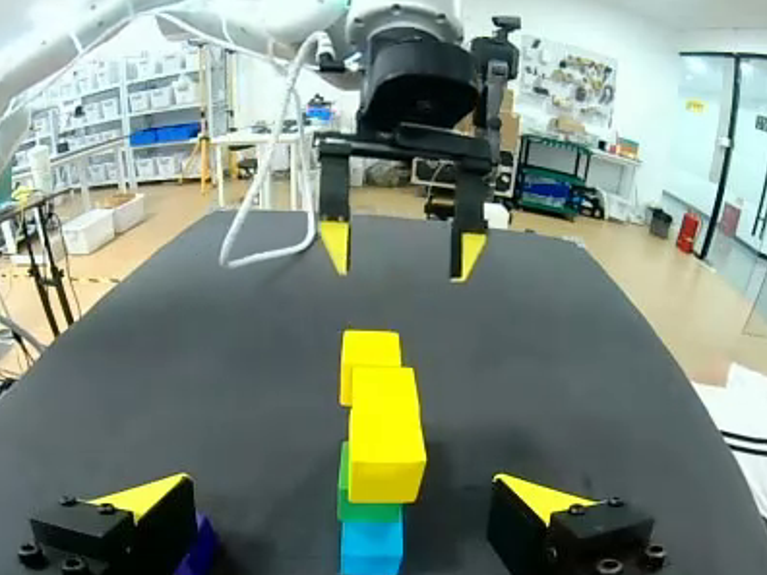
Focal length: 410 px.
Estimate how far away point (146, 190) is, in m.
3.986
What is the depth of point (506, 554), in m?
0.089
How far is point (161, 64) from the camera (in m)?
3.407
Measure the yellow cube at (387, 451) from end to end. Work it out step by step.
True size ~ 4.2 cm
Edge pixels: (387, 407), (387, 502)
Size in pixels = 502 - 407 = 95 px
